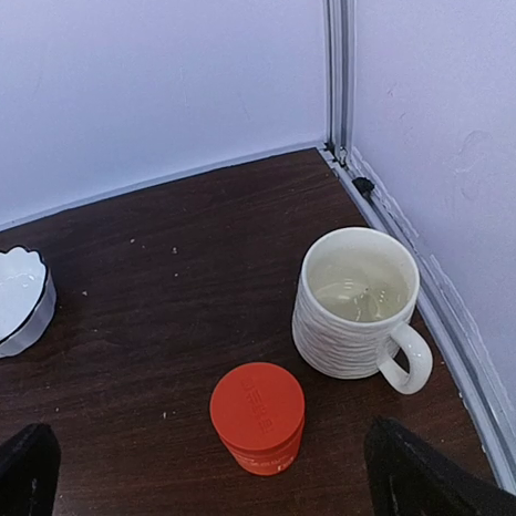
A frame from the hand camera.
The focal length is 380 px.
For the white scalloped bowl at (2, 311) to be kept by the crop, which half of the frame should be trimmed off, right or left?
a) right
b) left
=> a
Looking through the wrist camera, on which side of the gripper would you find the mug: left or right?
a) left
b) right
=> b
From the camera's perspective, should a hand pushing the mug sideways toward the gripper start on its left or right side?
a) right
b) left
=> a
